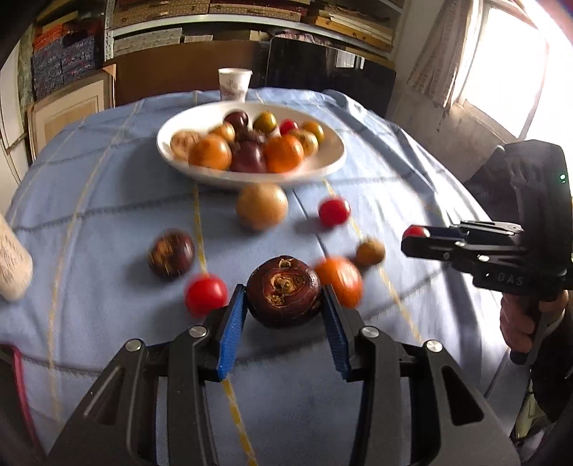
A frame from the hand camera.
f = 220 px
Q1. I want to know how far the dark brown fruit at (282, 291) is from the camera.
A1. 11.1 cm

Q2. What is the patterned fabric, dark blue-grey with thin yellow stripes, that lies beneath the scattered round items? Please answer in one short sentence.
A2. It is a tablecloth covering the table.

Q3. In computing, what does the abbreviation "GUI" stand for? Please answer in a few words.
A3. Graphical user interface

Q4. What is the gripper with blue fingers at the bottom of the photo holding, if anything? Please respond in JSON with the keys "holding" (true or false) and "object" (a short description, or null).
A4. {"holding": true, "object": "glossy dark brown round item resembling a fruit"}

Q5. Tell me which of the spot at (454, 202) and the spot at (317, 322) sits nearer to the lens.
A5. The spot at (317, 322)

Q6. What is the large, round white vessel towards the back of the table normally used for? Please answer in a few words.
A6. Holding or serving food

